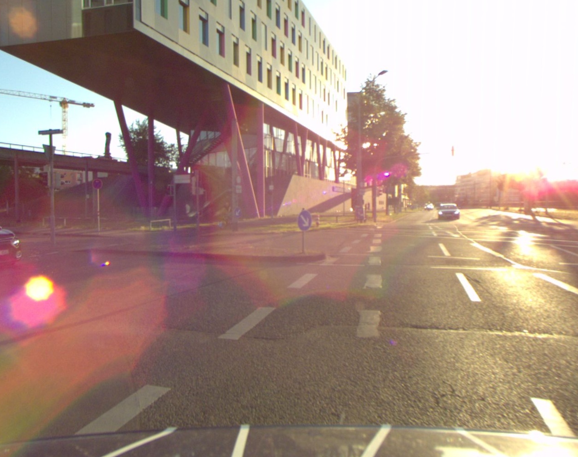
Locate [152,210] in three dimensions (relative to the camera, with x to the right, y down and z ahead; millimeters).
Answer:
(-16106, -2105, 47327)

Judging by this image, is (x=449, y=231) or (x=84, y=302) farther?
(x=449, y=231)

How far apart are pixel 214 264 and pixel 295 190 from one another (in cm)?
4100

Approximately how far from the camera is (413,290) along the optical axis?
8.11 metres

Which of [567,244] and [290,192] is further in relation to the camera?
[290,192]

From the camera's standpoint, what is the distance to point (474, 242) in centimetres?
1577

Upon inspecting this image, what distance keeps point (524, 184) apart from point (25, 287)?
6068 centimetres

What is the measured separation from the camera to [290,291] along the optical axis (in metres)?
8.17

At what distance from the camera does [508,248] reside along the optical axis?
45.3ft

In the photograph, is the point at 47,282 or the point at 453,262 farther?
the point at 453,262

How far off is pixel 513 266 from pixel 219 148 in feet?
144

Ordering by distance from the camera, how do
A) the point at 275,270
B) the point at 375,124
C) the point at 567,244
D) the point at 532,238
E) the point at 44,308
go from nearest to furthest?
the point at 44,308
the point at 275,270
the point at 567,244
the point at 532,238
the point at 375,124

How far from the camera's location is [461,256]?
496 inches

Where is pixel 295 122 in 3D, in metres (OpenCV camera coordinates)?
(0.55, -13.33, 52.64)

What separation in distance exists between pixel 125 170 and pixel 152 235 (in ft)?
108

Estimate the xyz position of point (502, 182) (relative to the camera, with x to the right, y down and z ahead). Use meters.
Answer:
(32.42, -7.23, 68.40)

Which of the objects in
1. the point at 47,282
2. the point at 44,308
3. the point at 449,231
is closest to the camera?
the point at 44,308

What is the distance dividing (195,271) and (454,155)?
89.1 ft

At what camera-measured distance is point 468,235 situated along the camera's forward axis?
61.6 feet

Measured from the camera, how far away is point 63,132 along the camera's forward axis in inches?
587

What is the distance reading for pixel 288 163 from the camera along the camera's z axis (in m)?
55.9

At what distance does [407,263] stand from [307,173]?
172ft

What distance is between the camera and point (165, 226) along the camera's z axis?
3114cm
